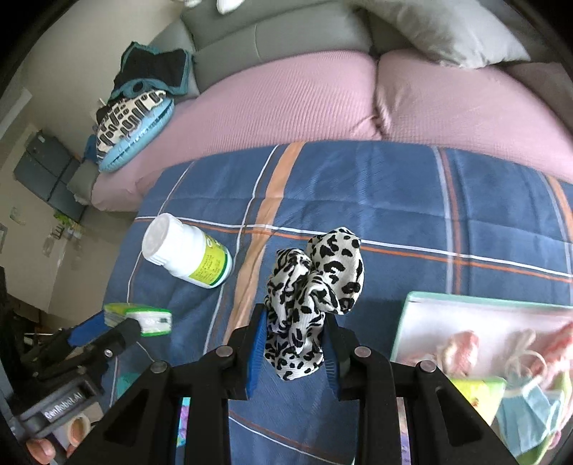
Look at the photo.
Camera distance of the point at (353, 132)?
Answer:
31.0 cm
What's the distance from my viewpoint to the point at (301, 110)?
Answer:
35.2 cm
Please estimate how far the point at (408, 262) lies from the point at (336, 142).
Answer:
19.2 cm
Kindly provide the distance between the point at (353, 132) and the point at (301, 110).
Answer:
11.7 cm
